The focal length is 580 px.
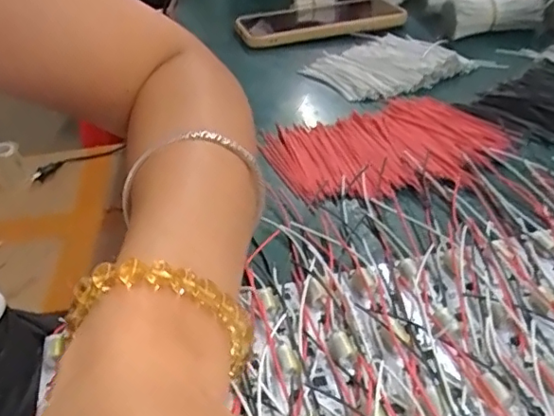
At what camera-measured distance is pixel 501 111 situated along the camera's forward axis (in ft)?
1.343

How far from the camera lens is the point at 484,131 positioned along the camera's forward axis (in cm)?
37.7

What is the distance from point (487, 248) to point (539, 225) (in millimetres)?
35

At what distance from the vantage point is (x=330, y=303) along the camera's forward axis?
250 mm

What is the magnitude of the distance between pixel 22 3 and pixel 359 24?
0.410 m

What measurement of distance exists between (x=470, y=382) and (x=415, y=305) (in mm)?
45

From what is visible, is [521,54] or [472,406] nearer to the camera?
[472,406]

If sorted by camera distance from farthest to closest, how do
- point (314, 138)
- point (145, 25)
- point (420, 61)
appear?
point (420, 61) → point (314, 138) → point (145, 25)

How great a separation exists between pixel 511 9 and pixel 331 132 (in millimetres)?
255

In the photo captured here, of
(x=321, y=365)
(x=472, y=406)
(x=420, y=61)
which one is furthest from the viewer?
(x=420, y=61)

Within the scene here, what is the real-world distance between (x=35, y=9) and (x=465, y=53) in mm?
364

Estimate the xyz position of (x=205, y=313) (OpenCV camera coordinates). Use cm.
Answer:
(-2.2, 3.3, 18.3)

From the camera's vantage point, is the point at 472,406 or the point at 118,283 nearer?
the point at 118,283

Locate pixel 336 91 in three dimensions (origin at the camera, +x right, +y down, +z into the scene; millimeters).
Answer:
(49, -95, 478)

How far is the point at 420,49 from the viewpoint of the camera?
0.509 metres

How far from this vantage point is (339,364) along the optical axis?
8.86 inches

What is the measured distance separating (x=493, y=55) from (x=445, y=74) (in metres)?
0.075

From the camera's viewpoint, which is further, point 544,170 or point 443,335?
point 544,170

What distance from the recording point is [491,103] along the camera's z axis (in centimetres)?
41.7

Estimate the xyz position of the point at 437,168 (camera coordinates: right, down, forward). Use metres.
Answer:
(0.094, -0.023, 0.342)

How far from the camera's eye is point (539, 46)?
50.8cm

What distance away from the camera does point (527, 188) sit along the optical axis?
1.030ft

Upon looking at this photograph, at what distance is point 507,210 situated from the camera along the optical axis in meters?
0.303
